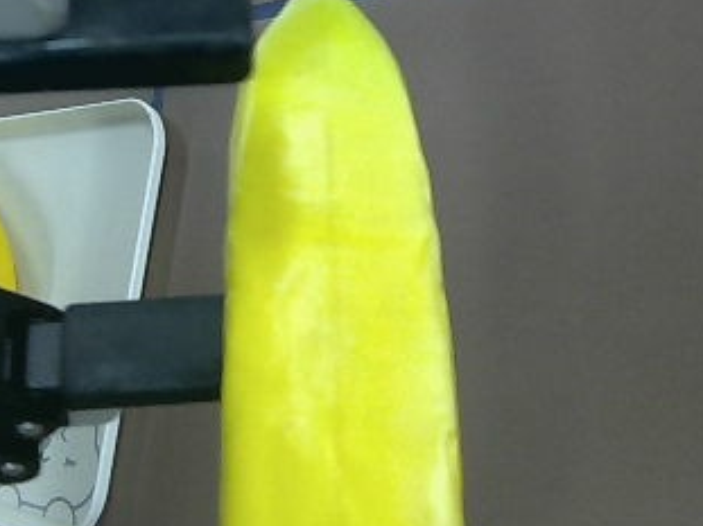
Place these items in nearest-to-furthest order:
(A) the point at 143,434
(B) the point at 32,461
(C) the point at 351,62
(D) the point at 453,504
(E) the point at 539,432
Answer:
(D) the point at 453,504 < (C) the point at 351,62 < (B) the point at 32,461 < (E) the point at 539,432 < (A) the point at 143,434

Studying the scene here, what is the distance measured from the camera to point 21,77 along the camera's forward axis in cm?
15.3

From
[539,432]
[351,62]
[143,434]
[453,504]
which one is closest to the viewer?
[453,504]

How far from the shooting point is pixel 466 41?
499 millimetres

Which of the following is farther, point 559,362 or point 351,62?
point 559,362

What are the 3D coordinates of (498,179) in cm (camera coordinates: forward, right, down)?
(47.3, 6.5, -3.8)

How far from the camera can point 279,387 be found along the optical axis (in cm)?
14.0

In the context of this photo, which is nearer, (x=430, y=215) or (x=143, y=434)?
(x=430, y=215)

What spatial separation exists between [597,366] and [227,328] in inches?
11.94

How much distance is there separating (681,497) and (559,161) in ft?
0.471

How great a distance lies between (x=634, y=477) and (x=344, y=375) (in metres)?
0.298

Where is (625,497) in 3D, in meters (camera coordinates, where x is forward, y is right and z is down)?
(0.412, 0.102, 0.088)

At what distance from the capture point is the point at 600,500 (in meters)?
0.418

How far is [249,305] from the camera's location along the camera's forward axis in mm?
146

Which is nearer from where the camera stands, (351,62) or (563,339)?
(351,62)

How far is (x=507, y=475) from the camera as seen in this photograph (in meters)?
0.443

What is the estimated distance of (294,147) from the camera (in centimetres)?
15.2

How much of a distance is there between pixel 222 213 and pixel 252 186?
1.410ft

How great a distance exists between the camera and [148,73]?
0.506 ft

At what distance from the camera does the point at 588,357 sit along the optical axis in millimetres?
432

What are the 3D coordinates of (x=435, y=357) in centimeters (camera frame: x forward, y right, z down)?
(14.3, 1.1, 1.3)
